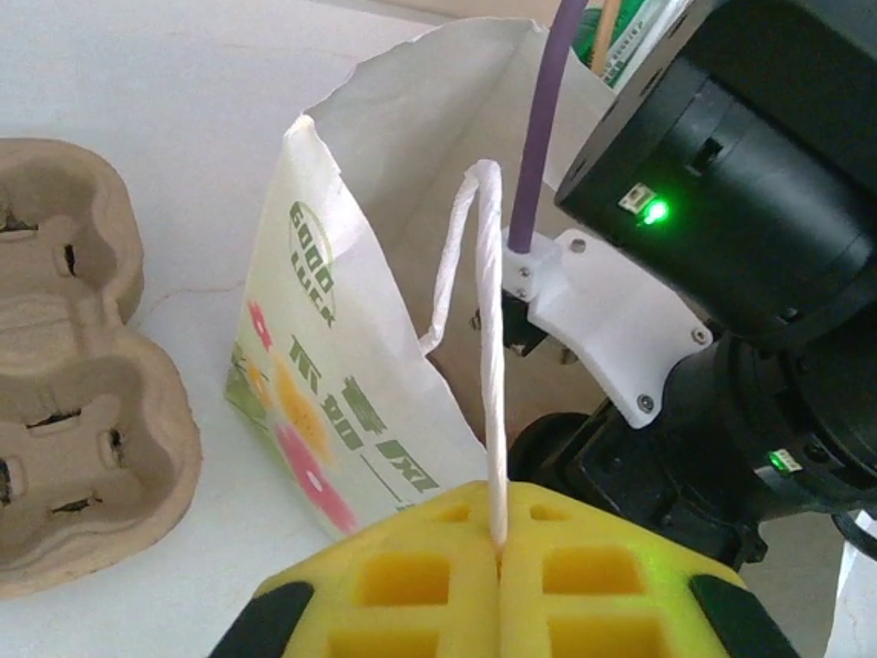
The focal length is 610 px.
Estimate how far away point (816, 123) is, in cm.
10.5
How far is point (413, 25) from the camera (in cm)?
60.0
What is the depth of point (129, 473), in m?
0.293
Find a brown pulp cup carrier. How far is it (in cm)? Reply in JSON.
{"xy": [100, 445], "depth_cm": 29.4}
